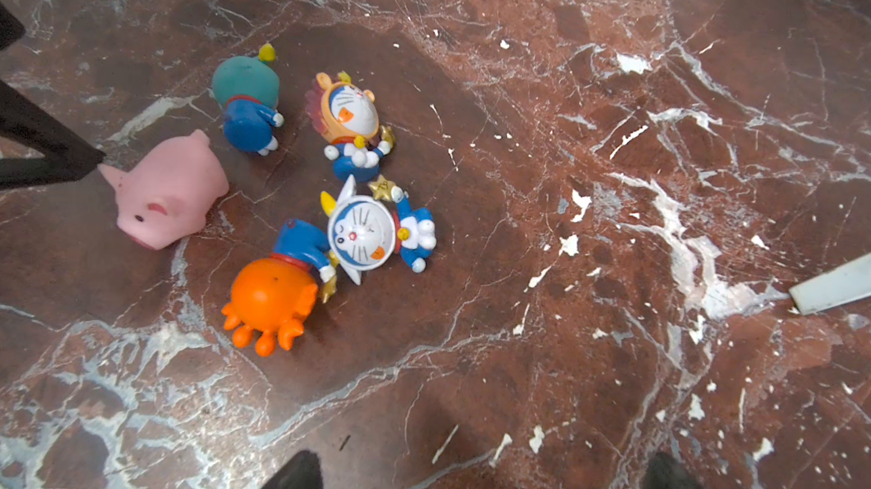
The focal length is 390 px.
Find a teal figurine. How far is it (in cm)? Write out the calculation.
Location: (244, 80)
Opposite edges: (241, 56), (254, 151)
Apparent span = √((254 − 241)² + (151 − 56)²) = 96 px
Physical span ≈ 4.3 cm
Depth = focal length × physical span ÷ apparent span = 390 × 4.3 ÷ 96 = 17.5 cm
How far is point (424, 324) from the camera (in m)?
0.169
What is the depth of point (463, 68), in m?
0.228
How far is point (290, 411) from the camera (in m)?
0.153
